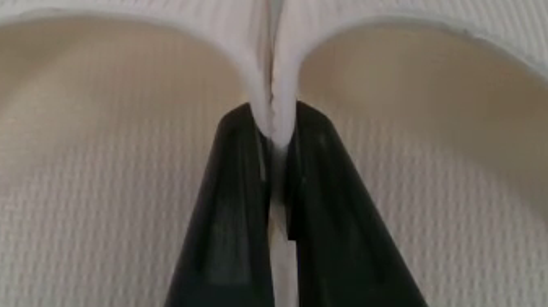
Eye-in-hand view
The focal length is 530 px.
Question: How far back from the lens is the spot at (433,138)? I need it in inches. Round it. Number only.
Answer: 8

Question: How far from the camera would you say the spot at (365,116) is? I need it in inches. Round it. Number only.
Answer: 8

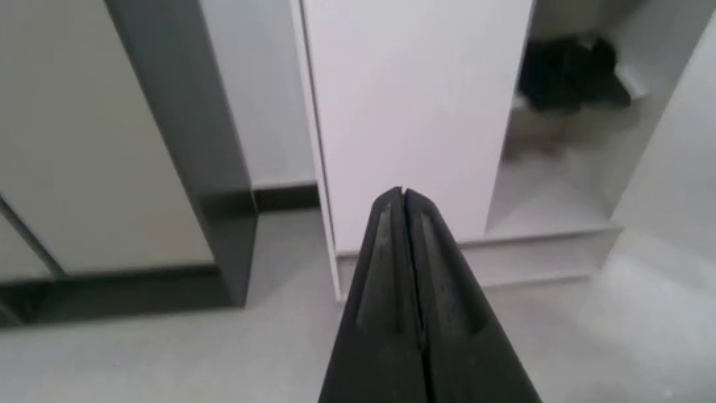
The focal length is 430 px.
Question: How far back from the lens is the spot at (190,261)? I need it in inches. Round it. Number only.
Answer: 29

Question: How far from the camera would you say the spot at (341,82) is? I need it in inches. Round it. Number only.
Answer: 21

